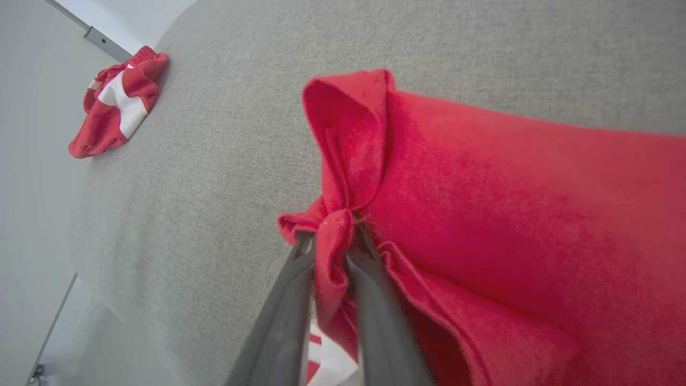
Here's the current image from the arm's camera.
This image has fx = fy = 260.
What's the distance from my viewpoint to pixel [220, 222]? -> 18.5 centimetres.
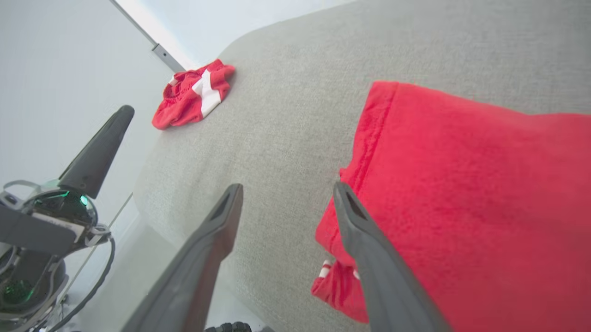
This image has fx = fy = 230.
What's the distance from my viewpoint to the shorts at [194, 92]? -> 37.6 centimetres.
